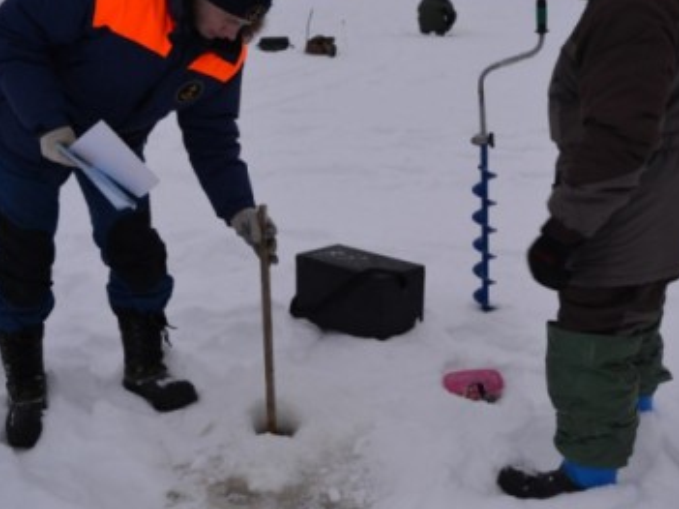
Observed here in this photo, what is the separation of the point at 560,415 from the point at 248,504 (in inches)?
40.1

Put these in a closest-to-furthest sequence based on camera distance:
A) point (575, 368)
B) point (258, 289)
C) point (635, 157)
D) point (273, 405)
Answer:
point (635, 157)
point (575, 368)
point (273, 405)
point (258, 289)

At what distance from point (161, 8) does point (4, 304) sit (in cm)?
116

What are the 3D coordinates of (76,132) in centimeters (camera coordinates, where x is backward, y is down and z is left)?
(-229, -38, 82)

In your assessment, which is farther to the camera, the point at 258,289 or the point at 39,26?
the point at 258,289

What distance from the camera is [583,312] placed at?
1.96 meters

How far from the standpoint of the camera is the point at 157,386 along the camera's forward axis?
2783 mm

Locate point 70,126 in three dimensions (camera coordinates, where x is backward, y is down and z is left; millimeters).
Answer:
(-2145, -370, 784)

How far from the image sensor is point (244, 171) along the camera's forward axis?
9.06ft

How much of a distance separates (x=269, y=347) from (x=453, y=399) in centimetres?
75

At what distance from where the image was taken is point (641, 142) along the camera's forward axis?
1.65m

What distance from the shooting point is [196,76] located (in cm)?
237

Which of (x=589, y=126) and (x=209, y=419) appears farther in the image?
(x=209, y=419)

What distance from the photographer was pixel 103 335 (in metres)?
3.27

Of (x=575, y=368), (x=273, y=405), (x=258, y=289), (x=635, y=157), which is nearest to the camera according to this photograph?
(x=635, y=157)

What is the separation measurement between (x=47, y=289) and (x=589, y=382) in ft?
6.09

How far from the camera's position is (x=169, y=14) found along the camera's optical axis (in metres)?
2.15

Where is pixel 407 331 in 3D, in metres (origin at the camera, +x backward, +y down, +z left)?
(-3.30, 0.36, -0.32)

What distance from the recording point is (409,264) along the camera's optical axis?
3284 mm

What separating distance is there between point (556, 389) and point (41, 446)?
1.72m

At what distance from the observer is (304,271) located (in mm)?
3330

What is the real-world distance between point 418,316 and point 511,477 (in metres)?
1.21

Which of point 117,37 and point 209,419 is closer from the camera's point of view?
point 117,37
